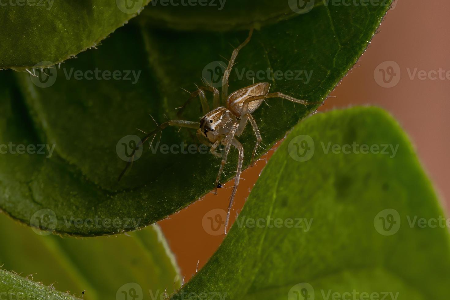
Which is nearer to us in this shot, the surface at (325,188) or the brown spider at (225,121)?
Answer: That would be the surface at (325,188).
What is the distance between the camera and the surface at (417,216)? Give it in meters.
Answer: Somewhere near 0.032 meters.
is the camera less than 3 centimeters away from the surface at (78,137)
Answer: no
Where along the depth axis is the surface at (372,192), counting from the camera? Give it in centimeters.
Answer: Estimated at 3.2 centimeters.
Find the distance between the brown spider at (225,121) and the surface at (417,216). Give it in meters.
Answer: Best guess: 0.027 meters.
